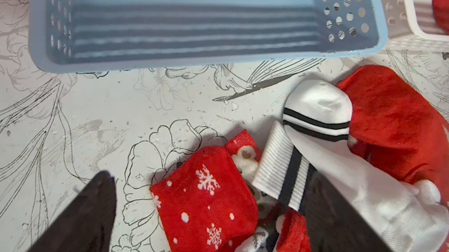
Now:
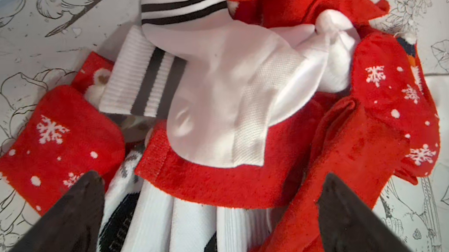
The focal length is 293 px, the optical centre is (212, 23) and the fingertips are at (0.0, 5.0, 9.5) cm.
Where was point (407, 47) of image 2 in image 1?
out of view
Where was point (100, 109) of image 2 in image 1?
[252, 182]
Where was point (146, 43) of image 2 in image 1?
[287, 142]
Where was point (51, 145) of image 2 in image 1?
[205, 193]
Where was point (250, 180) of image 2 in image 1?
out of view
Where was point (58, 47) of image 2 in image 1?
[218, 112]
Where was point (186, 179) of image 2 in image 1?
out of view
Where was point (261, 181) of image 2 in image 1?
out of view
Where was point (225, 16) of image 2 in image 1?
[346, 146]
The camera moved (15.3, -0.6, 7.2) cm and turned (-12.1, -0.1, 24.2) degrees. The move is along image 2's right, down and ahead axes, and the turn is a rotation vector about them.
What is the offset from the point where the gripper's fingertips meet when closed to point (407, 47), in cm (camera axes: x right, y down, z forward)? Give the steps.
Match in image 1: out of view, so can't triangulate
Depth by eye: about 27.1 cm
Right of the camera: about 18.2 cm
Down from the camera: about 2.0 cm
From the fingertips = (right, down, depth) - fingertips = (18.2, 2.0, 27.1) - (0.0, 5.0, 9.5) = (18.2, -3.0, 17.6) cm
Between the fingers? no
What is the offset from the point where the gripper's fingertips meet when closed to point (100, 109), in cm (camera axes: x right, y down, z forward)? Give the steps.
Match in image 1: (252, 182)
Lens distortion: small
Without the rotation = (252, 182) rotated by (12.1, 0.1, -24.2) degrees = (294, 84)
Parallax in x = 294 - 100 = 194 px
Pixels from centre = 294 - 212 = 82 px
Depth = (focal length * move right - pixels from centre * move ahead) / parallax = (293 * 15.3 - 82 * 7.2) / 194 = (4482.9 - 590.4) / 194 = 3892.5 / 194 = 20.1 cm
Right of the camera: about -7.7 cm
Down from the camera: about 5.5 cm
From the fingertips = (right, down, depth) - fingertips = (-7.7, 5.5, 20.1) - (0.0, 5.0, 9.5) = (-7.7, 0.5, 10.6) cm
Between the fingers? no
